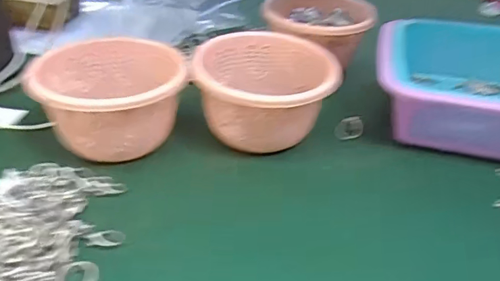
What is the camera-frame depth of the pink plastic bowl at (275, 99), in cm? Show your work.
Edge pixels: (191, 78), (342, 78)
True size across the line of sight ≈ 16.7 cm
Size in pixels = 342 - 191 = 151 px
Focal length ≈ 470 px
Distance = focal length * true size / size in pixels = 470 * 16.7 / 151 = 52.0 cm
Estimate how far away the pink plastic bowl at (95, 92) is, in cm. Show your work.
Edge pixels: (21, 81), (188, 81)
True size across the line of sight ≈ 17.4 cm
Size in pixels = 188 - 21 = 167 px
Distance = focal length * true size / size in pixels = 470 * 17.4 / 167 = 49.0 cm
